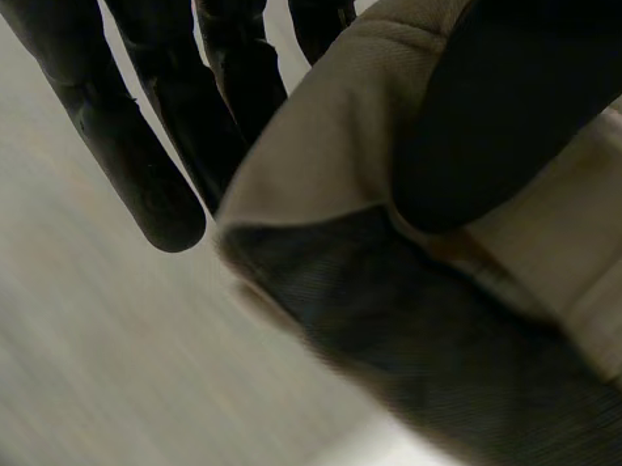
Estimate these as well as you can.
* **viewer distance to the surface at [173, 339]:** 59 cm
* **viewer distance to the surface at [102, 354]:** 59 cm
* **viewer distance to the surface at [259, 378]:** 60 cm
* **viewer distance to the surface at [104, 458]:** 59 cm
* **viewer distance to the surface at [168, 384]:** 59 cm
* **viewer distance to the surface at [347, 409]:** 60 cm
